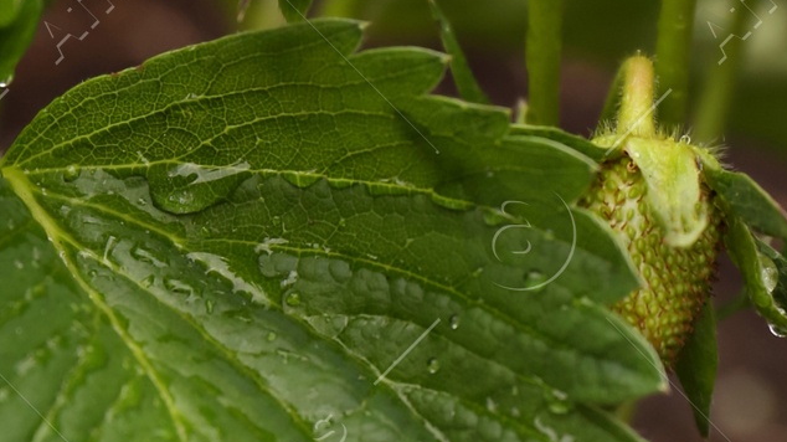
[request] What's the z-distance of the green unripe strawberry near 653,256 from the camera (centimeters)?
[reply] Depth: 18.7 cm.
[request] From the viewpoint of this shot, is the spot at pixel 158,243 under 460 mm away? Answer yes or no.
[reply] yes
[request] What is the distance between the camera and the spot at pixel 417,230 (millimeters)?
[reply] The camera is 189 mm from the spot at pixel 417,230.
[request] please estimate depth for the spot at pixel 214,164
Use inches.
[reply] Roughly 7.7 in from the viewpoint.
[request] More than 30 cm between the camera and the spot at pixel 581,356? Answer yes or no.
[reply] no
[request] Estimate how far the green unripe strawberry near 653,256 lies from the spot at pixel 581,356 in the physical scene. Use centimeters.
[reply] About 0.9 cm.
